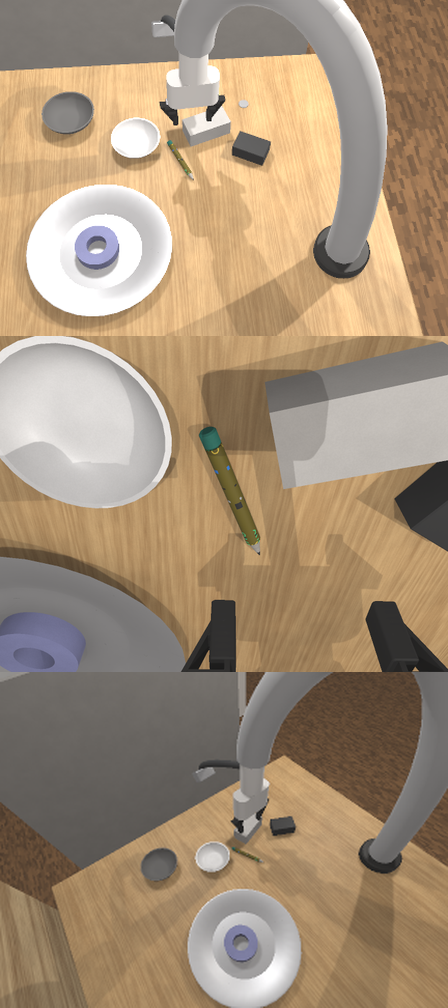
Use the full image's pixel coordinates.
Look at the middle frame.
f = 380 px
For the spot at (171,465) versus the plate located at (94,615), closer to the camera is the spot at (171,465).
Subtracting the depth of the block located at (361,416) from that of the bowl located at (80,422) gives 1.6 inches.
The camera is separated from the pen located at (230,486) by 8.1 inches.
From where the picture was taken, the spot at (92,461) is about 8.1 inches away.
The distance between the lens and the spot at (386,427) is 6.1 inches.
